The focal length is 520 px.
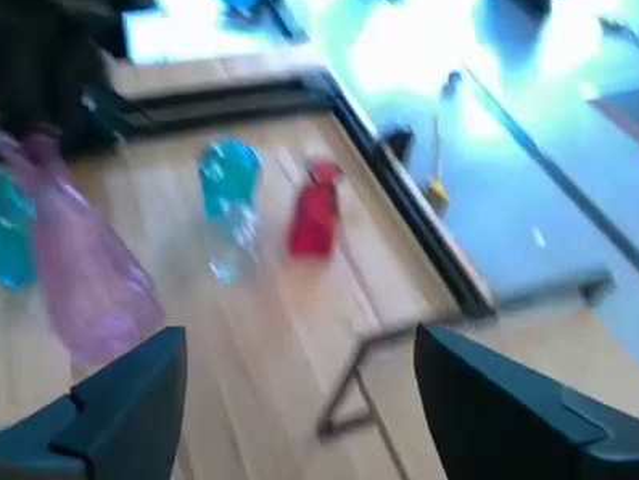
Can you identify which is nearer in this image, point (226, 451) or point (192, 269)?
point (226, 451)

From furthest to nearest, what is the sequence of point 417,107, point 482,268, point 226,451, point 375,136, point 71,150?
point 417,107
point 482,268
point 375,136
point 71,150
point 226,451

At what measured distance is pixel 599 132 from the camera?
7.960 feet

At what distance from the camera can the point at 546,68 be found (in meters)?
2.73

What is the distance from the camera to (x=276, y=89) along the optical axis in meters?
0.78

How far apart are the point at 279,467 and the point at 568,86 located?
268.0 centimetres

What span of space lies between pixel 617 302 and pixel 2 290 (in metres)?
1.83

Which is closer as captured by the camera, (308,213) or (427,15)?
(308,213)

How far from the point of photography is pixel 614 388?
382 millimetres

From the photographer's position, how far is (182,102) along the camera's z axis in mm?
729

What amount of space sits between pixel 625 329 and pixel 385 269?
1441mm

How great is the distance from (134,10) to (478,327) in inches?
12.43

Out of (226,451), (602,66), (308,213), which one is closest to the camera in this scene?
(226,451)

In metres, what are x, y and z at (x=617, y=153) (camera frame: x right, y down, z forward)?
(1.226, -0.356, 2.345)

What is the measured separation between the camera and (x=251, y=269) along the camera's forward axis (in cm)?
57.1

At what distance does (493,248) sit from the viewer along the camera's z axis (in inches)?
73.81

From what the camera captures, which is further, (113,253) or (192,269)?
(192,269)

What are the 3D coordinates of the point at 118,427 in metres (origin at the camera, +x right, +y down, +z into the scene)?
(-0.025, 0.023, 0.061)

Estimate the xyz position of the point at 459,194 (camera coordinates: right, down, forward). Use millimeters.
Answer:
(513, -169, 2037)

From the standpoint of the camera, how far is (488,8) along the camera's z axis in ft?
10.08

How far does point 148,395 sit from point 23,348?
1.585 ft

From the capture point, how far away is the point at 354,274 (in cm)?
59.8

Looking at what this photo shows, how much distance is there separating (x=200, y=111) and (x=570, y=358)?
54.5 cm
